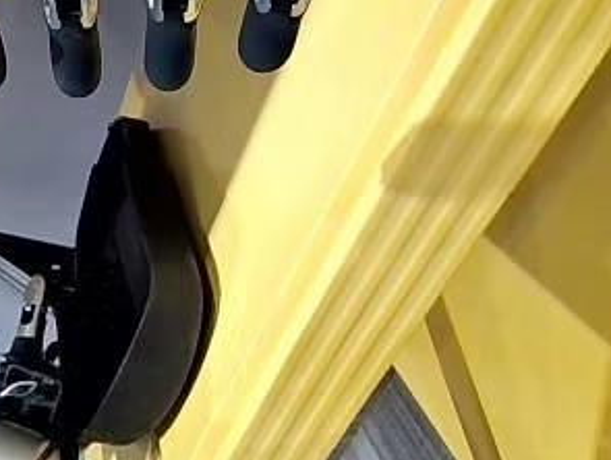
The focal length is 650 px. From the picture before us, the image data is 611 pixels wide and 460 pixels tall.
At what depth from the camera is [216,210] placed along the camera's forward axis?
42.8cm

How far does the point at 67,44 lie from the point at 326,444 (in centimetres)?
23.9

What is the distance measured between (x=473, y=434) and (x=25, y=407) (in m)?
0.479

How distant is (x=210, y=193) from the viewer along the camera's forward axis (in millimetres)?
439

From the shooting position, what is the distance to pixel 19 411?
43.0 centimetres

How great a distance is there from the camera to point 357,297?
0.291 m

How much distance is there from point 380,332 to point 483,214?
2.64 inches

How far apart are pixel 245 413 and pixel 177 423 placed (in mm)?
109

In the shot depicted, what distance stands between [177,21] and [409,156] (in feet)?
0.368

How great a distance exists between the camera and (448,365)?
77.6cm

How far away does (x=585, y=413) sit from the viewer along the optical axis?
2.088 ft

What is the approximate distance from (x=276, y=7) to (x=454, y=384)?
2.168 ft

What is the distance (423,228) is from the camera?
28.0 cm

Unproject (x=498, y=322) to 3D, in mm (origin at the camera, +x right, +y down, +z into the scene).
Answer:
(182, 89, 716)

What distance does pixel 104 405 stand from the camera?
0.422 m

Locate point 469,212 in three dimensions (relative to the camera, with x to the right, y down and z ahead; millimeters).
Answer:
(62, -8, 281)

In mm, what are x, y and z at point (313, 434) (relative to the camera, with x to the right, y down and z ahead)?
(2, 98, 331)

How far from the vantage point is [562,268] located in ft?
2.150
